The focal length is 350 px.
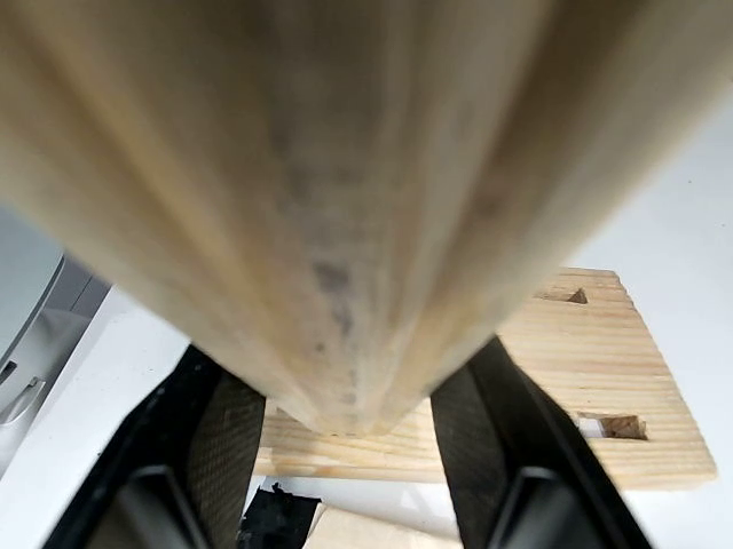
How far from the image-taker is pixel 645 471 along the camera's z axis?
0.145 meters

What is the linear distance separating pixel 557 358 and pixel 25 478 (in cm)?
25.7

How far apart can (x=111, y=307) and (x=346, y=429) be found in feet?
0.633

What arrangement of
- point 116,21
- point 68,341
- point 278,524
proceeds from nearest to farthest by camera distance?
point 116,21 < point 278,524 < point 68,341

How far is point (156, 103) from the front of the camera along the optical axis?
35 mm

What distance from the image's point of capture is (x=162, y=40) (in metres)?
0.031

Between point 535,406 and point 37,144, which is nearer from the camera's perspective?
point 37,144

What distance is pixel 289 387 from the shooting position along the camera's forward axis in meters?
0.072

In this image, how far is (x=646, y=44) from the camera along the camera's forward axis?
0.033m

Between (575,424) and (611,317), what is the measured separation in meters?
0.154

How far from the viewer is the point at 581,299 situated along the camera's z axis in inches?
7.44

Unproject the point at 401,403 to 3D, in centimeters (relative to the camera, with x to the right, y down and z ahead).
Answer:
(1.0, 2.7, 8.5)

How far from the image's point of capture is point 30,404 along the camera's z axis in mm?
182

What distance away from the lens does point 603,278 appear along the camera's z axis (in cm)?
19.3

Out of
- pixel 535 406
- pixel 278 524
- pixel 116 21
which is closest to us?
pixel 116 21

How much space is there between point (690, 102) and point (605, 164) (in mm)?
10

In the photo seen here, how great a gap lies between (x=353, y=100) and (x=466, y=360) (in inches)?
2.07

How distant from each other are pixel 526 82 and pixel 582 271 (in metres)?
0.196

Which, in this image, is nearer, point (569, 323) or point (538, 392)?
point (538, 392)

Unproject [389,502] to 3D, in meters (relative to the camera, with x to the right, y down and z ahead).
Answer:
(0.014, 0.095, 0.159)

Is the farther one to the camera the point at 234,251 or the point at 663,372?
the point at 663,372

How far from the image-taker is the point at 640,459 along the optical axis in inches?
5.79

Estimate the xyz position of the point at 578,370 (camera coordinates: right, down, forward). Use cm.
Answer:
(10.2, 3.5, 16.2)
